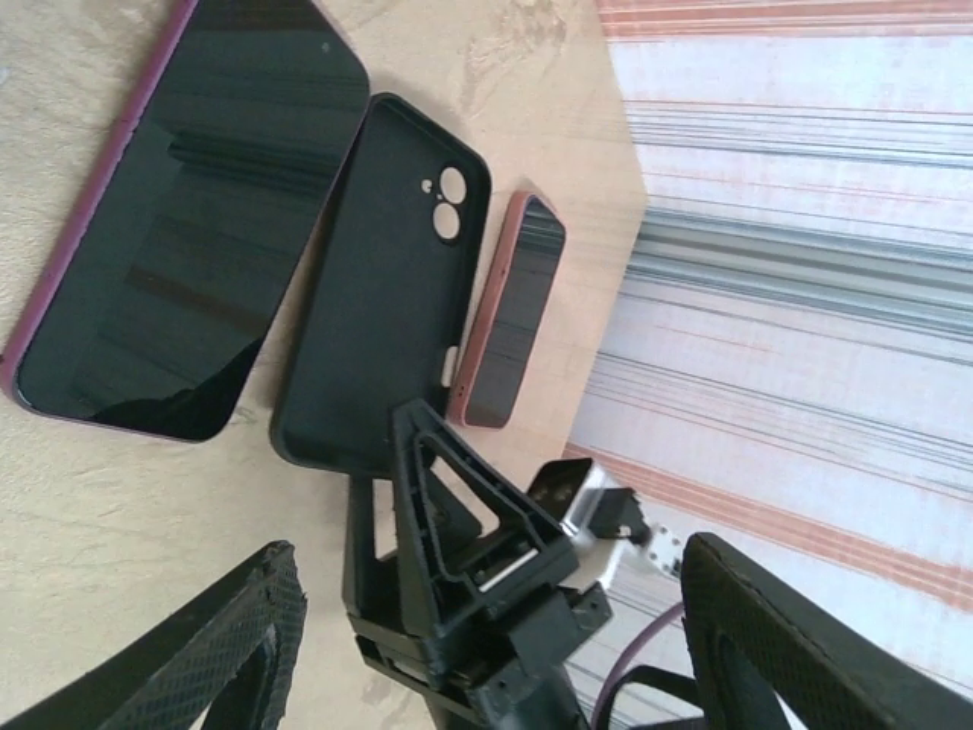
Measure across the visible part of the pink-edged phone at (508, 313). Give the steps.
Real span ≈ 14.6 cm
Edge pixels: (474, 424), (544, 203)
Span in pixels = √((544 - 474)² + (424 - 203)²) = 232 px
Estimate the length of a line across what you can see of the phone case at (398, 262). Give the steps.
Real span ≈ 15.3 cm
Edge pixels: (343, 472), (435, 124)
Span in pixels = √((435 - 343)² + (472 - 124)²) = 360 px
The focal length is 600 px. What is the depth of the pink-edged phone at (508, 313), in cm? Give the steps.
Distance = focal length · real span / span in pixels = 600 · 14.6 / 232 = 37.8 cm
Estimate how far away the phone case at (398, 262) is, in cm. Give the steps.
Distance = focal length · real span / span in pixels = 600 · 15.3 / 360 = 25.5 cm
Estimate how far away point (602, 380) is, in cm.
65.2
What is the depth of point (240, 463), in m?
0.23
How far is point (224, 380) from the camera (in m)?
0.20
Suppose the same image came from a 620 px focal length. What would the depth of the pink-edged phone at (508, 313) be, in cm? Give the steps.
Distance = focal length · real span / span in pixels = 620 · 14.6 / 232 = 39.0 cm
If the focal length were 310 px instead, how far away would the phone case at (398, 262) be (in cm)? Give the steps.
Distance = focal length · real span / span in pixels = 310 · 15.3 / 360 = 13.2 cm
